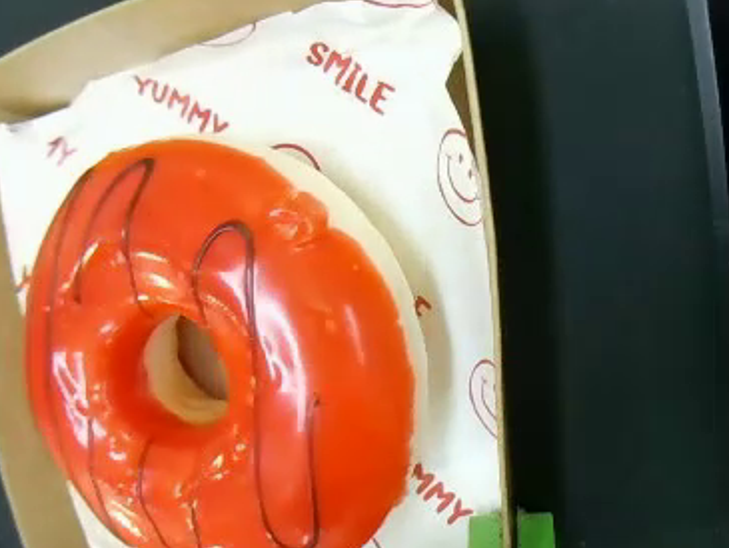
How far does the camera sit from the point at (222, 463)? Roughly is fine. approximately 13 cm
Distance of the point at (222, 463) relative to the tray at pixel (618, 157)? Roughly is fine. approximately 10 cm
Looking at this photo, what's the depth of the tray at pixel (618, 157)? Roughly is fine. approximately 14 cm
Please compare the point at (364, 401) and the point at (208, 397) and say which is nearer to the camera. the point at (364, 401)
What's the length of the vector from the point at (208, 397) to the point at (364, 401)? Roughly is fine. approximately 5 cm
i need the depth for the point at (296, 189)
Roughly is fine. approximately 12 cm
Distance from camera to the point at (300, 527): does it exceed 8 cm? yes
